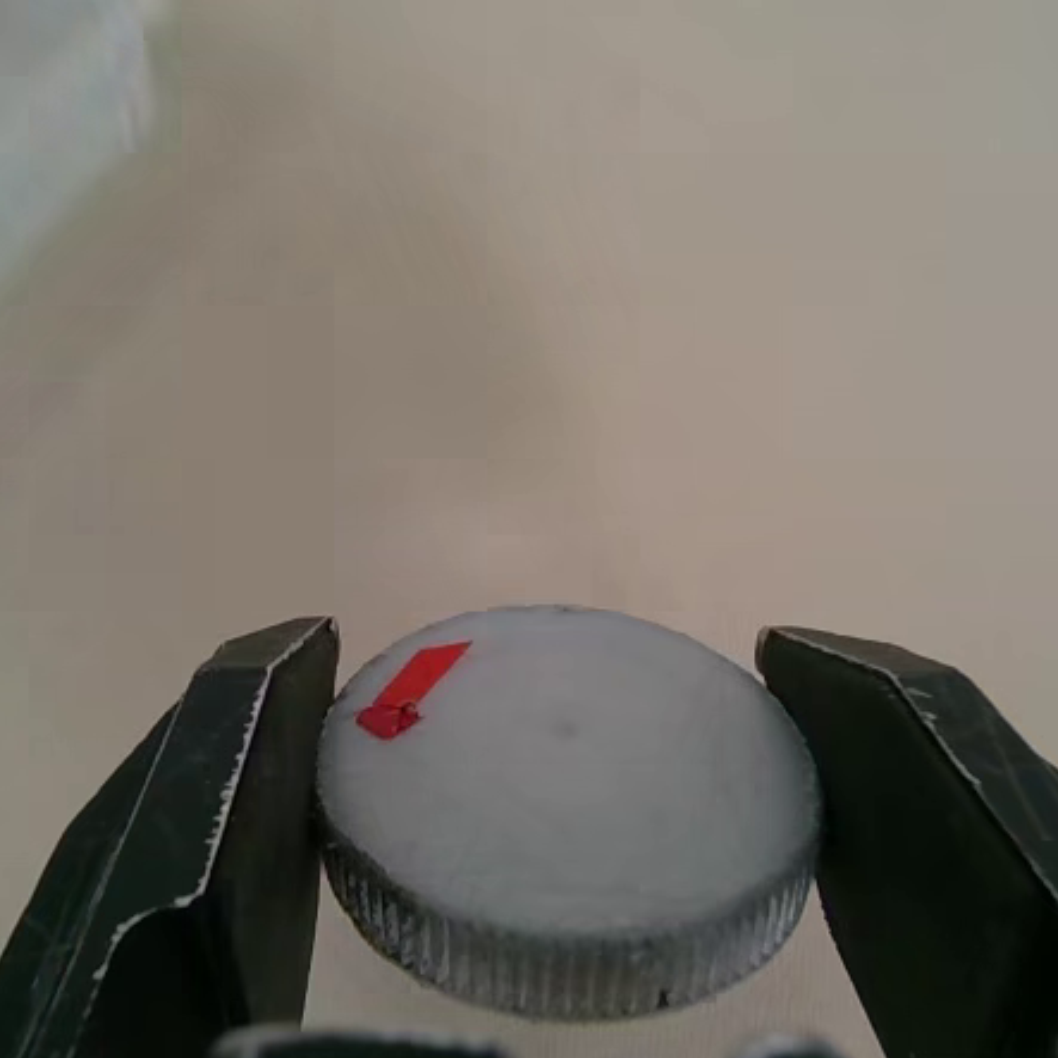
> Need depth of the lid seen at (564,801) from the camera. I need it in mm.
78
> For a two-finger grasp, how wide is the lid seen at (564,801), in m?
0.043
